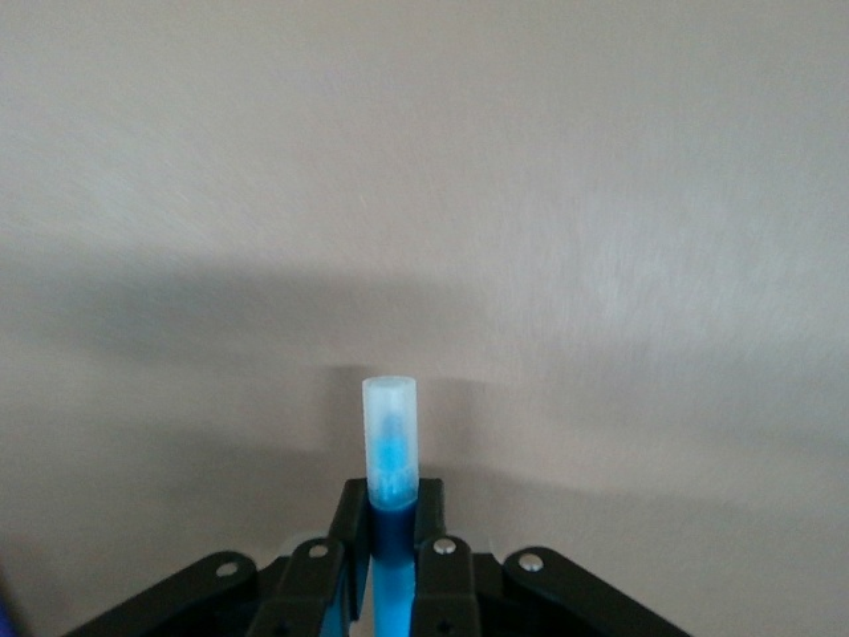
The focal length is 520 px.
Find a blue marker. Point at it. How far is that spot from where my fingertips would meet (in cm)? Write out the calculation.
Where the fingertips would meet: at (393, 507), depth ≈ 16.4 cm
Blue marker: at (388, 394), depth ≈ 14.1 cm
Ahead = object depth − fingertip depth = 14.1 − 16.4 = -2.3 cm
Right of the fingertips ≈ 0.0 cm
Down from the fingertips ≈ -3.9 cm
Distance = √(ahead² + right² + down²) = √((-2.3)² + 0.0² + (-3.9)²) = 4.5 cm
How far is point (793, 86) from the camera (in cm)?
17.4
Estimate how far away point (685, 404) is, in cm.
18.1
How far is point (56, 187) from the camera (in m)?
0.180
